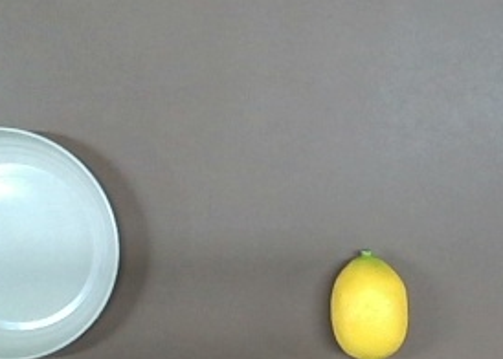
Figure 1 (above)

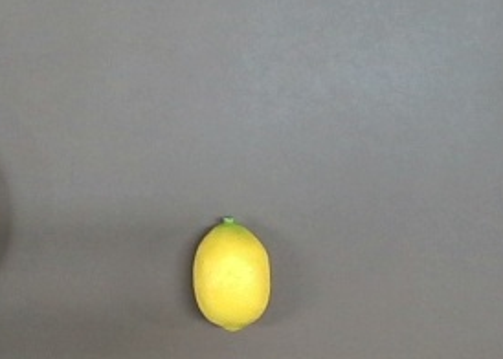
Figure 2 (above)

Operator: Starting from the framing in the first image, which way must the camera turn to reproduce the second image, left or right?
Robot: right
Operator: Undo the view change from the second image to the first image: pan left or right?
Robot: right
